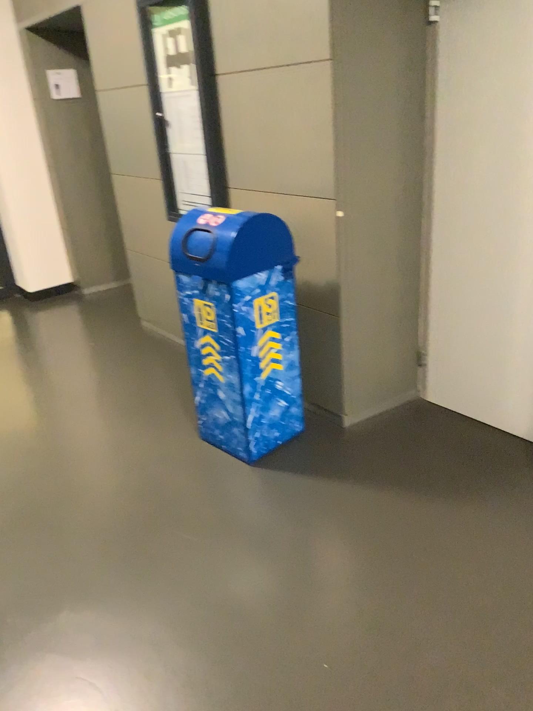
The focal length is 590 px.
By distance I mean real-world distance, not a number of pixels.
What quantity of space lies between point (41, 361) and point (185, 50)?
2148 millimetres

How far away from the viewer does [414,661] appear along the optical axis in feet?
5.46

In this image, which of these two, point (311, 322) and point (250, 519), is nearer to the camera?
point (250, 519)

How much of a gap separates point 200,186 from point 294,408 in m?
1.34

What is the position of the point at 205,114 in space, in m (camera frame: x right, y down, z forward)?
(-0.30, -1.16, 2.92)

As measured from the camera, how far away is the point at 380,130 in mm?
2385

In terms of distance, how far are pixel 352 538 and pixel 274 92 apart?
6.02 feet

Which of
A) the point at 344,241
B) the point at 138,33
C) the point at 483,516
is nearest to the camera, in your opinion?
the point at 483,516

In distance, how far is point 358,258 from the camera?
8.30 feet

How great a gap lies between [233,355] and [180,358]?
1399mm

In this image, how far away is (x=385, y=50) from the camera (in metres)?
2.29

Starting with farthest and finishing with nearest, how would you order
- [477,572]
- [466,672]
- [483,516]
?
[483,516]
[477,572]
[466,672]

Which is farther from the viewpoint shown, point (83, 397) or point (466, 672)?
point (83, 397)

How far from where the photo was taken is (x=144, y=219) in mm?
3869

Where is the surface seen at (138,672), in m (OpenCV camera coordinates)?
(-0.37, 0.94, 1.71)

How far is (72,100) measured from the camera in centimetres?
471

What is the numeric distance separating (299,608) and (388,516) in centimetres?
55

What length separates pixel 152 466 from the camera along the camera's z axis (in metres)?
2.68

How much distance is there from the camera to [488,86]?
2.25m

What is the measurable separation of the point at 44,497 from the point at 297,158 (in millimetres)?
1806

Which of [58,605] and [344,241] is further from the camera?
[344,241]

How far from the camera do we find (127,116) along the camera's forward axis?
3.57m

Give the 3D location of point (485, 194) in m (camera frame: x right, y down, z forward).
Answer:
(0.89, -0.62, 2.39)
